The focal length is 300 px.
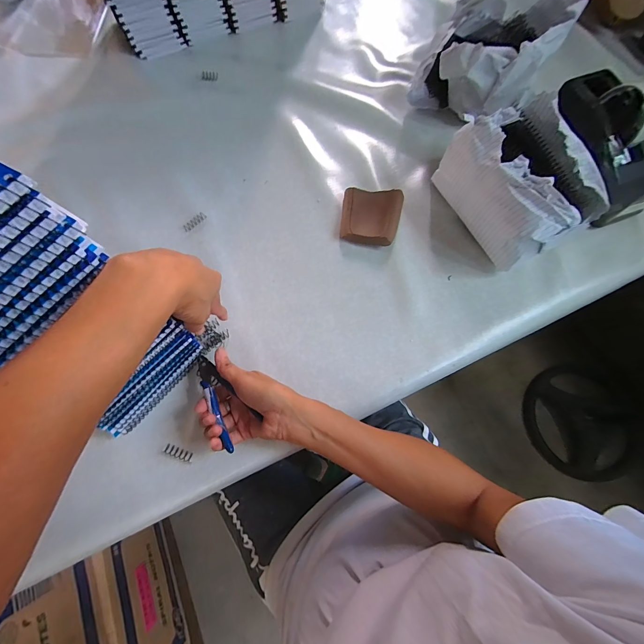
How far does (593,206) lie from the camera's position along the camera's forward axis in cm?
38.2

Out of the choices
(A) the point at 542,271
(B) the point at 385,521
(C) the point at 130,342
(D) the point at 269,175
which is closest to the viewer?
(C) the point at 130,342

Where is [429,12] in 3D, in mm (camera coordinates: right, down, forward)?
(229, -659, 635)

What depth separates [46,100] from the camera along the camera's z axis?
538mm

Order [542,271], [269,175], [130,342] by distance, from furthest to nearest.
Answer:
[269,175]
[542,271]
[130,342]

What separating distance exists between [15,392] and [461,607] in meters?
0.302

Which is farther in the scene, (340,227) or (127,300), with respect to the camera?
(340,227)

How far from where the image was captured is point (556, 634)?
17.5 centimetres

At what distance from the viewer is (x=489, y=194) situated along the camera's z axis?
0.381 m

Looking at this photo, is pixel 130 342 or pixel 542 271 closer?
pixel 130 342

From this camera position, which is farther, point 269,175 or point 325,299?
point 269,175

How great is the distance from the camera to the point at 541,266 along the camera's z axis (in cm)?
43.6

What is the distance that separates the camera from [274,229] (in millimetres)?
468

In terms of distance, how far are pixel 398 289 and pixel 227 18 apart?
2.088 feet

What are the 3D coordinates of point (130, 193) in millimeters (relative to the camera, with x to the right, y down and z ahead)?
(-312, -210, 483)

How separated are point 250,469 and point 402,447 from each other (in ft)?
0.601

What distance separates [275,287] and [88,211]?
318 millimetres

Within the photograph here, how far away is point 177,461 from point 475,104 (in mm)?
688

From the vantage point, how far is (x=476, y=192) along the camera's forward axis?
398mm

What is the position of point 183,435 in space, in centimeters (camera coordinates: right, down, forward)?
(-17.0, 14.0, 36.6)

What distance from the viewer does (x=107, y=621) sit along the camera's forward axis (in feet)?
2.081

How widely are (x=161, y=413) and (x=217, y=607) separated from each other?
3.524 ft

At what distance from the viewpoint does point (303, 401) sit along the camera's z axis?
1.044 ft
